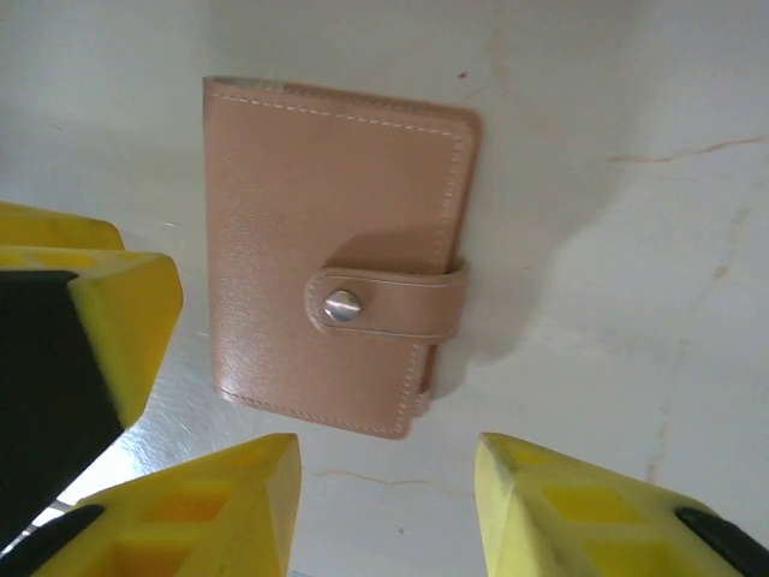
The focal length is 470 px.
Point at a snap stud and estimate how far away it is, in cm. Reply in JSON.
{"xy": [344, 305], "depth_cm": 13.2}
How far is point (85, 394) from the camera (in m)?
0.09
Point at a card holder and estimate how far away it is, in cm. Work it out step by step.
Position in the image: (331, 241)
Edges: (208, 246), (466, 273)
Size in pixels = sqrt((466 - 208)**2 + (273 - 246)**2) = 259 px
Real size ~ 7.7 cm
Depth = focal length * real size / size in pixels = 470 * 7.7 / 259 = 14.0 cm
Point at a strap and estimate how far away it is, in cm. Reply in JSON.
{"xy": [385, 301], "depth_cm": 13.1}
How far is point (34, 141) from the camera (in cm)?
16.4
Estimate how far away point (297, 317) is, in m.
0.14
